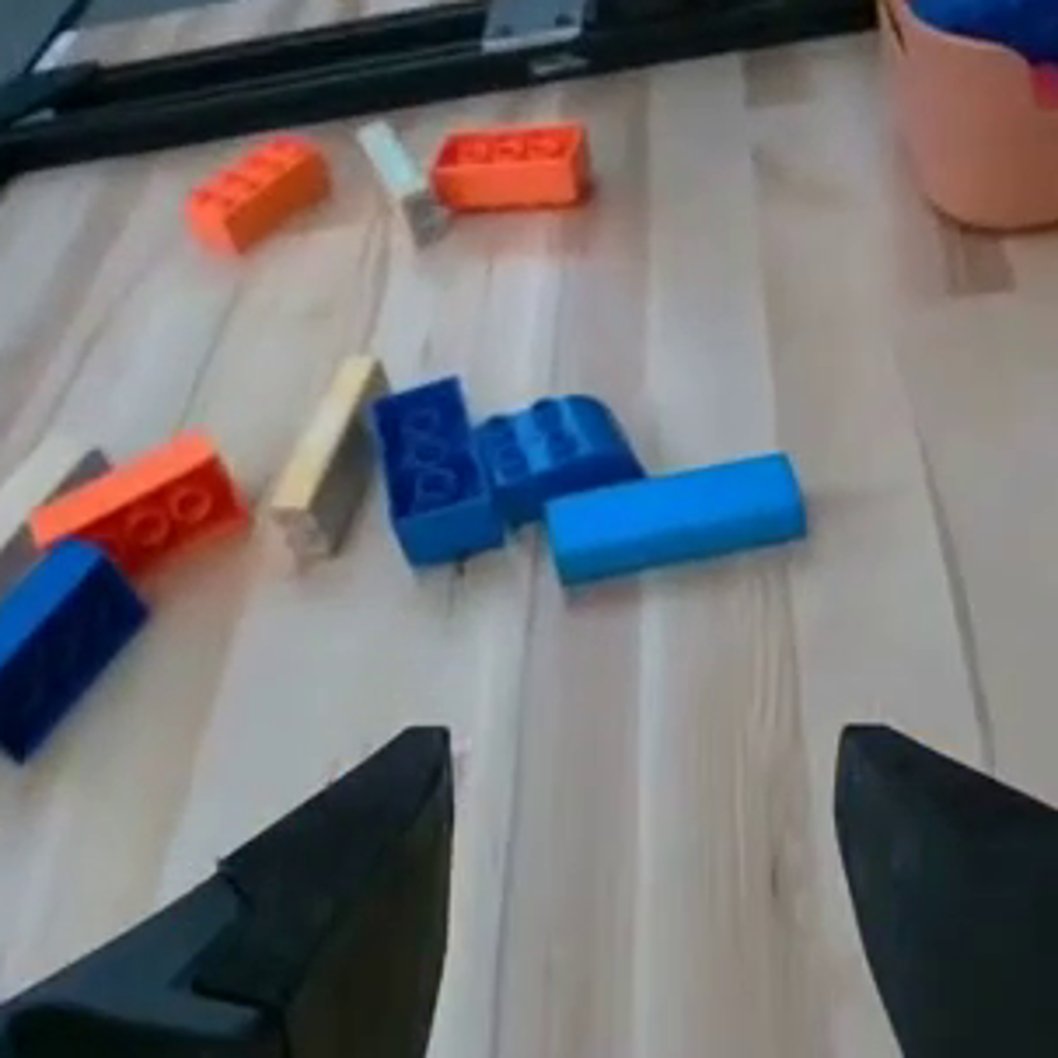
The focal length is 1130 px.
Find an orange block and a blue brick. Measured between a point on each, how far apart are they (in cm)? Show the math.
Orange block: pixel (158, 504), depth ≈ 37.8 cm
Blue brick: pixel (12, 679), depth ≈ 33.5 cm
Offset across the image ≈ 6.3 cm
Depth offset = 37.8 - 33.5 = 4.3 cm
Distance = √(offset across the image² + depth offset²) = √(6.3² + 4.3²) = 7.6 cm
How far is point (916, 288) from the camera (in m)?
0.408
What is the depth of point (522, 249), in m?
0.475
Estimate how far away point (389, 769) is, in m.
0.095
